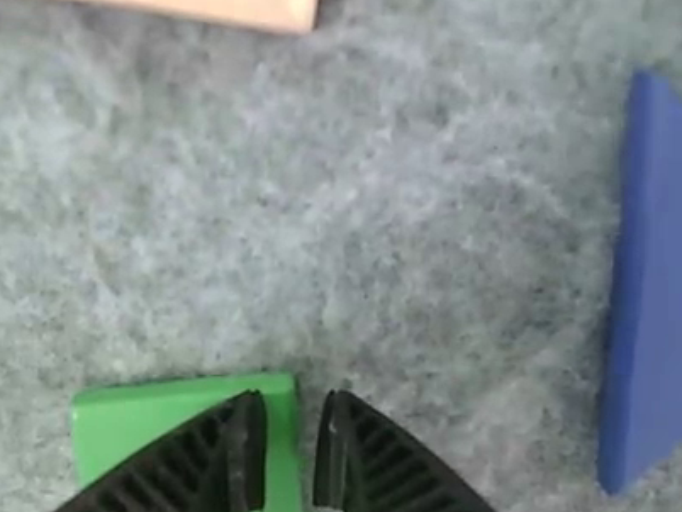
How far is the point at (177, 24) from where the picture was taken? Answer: I'd say 11.1 cm.
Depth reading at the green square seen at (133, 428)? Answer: Maybe 11.8 cm.
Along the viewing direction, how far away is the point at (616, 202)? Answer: Around 12.4 cm.
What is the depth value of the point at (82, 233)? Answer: Roughly 11.7 cm.
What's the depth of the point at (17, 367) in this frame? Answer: 12.2 cm or so.
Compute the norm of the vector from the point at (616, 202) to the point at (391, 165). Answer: Best guess: 3.7 cm.
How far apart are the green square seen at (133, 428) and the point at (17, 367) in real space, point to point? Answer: Somewhere around 2.2 cm.
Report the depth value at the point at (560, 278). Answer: It's about 12.6 cm away.
